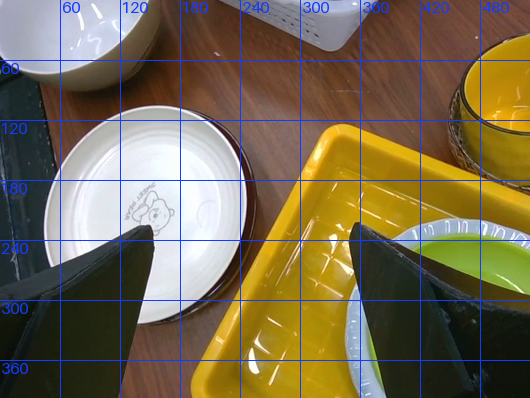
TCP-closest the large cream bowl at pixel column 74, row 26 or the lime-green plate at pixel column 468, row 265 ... The lime-green plate.
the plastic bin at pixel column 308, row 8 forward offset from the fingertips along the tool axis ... 21.5 cm.
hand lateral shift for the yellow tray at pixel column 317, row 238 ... 6.1 cm to the right.
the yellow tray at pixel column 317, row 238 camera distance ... 32.4 cm.
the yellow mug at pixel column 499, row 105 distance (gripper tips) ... 26.9 cm.
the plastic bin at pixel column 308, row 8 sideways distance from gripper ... 4.7 cm to the right.
